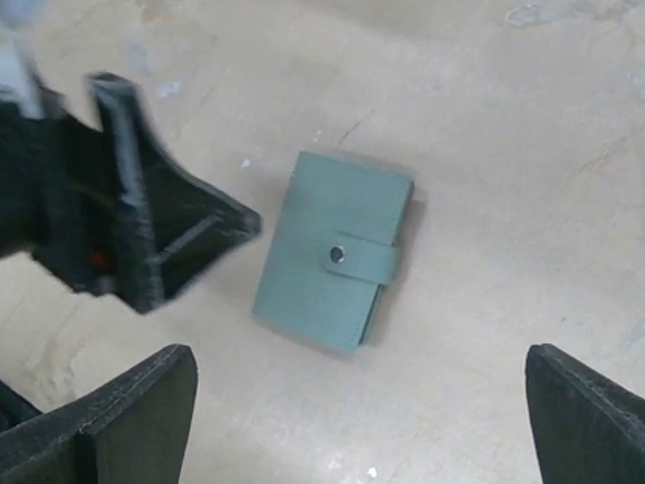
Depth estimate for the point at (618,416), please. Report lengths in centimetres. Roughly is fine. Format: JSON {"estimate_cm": 10}
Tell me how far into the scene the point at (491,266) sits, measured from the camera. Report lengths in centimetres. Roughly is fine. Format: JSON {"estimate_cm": 37}
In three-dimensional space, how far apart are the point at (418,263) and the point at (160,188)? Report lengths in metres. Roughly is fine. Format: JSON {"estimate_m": 0.16}
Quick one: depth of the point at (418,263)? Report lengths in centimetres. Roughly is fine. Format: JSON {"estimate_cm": 38}
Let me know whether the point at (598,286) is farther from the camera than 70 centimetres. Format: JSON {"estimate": false}
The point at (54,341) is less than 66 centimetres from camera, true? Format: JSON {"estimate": true}
